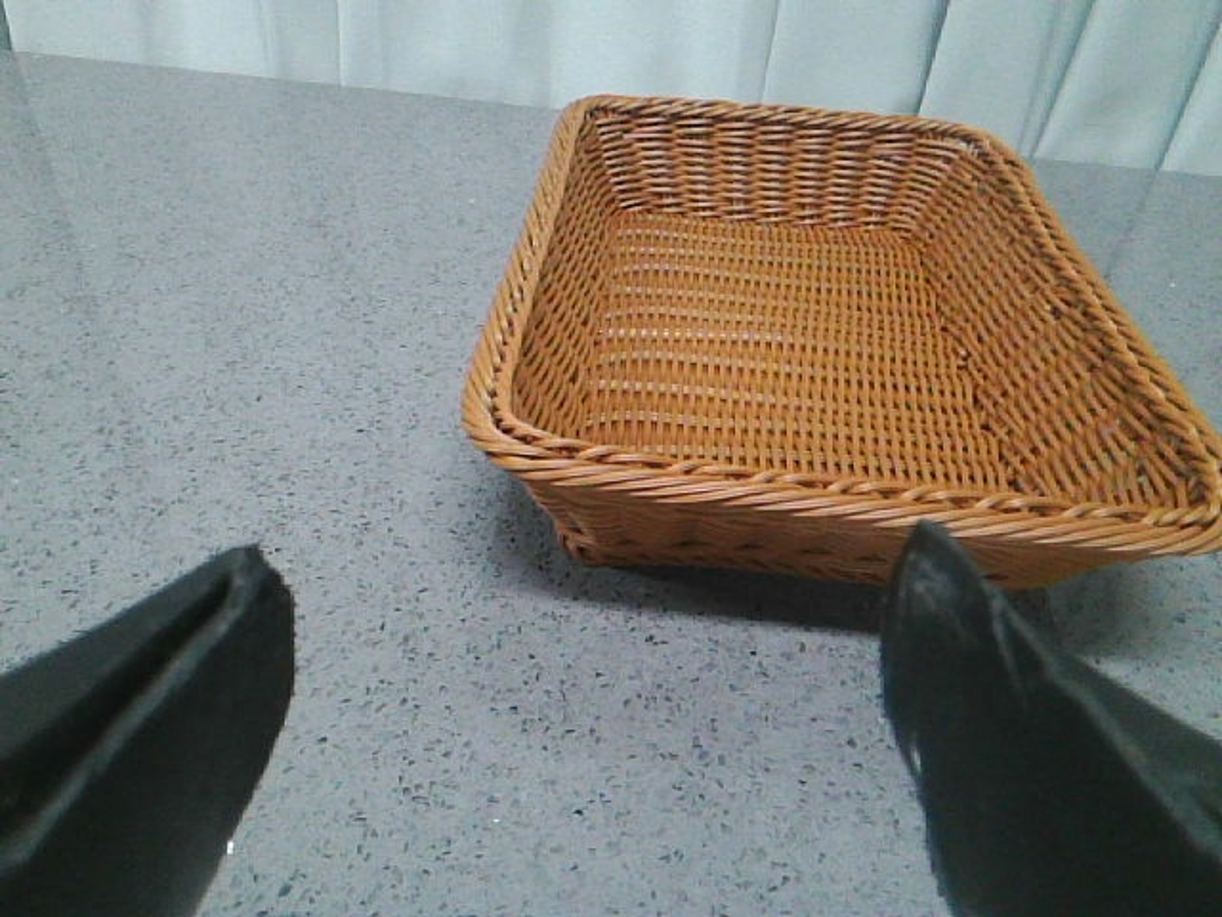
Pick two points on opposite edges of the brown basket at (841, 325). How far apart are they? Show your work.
Actual span ≈ 24.6 cm
Opposite edges: (486, 322), (1165, 363)
Apparent span = √((1165 − 486)² + (363 − 322)²) = 680 px
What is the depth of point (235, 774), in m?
0.09
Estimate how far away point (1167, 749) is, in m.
0.07
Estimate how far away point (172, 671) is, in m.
0.08
